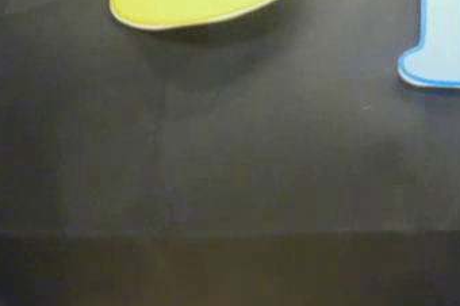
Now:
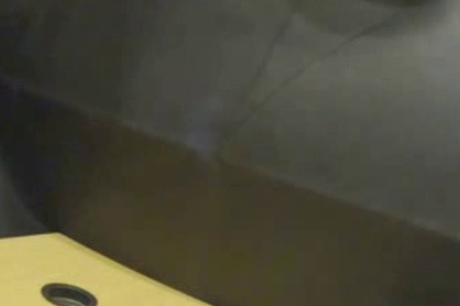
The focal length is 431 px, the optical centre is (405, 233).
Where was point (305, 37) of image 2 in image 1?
[180, 101]
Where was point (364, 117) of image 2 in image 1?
[259, 152]
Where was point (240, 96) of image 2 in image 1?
[150, 174]
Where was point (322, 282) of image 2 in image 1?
out of view
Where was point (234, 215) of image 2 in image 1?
[191, 277]
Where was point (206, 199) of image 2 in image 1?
[162, 272]
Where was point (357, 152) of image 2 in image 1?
[267, 185]
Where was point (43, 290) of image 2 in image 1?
out of view
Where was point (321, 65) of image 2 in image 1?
[204, 121]
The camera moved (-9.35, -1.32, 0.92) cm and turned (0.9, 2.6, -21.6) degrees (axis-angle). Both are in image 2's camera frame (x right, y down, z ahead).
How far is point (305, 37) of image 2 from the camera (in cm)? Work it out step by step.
Same point in image 1: (180, 101)
Lens distortion: too large to triangulate
Depth by eye ≈ 43.3 cm
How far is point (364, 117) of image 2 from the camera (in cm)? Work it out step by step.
Same point in image 1: (259, 152)
Lens distortion: too large to triangulate
Depth by eye ≈ 45.1 cm
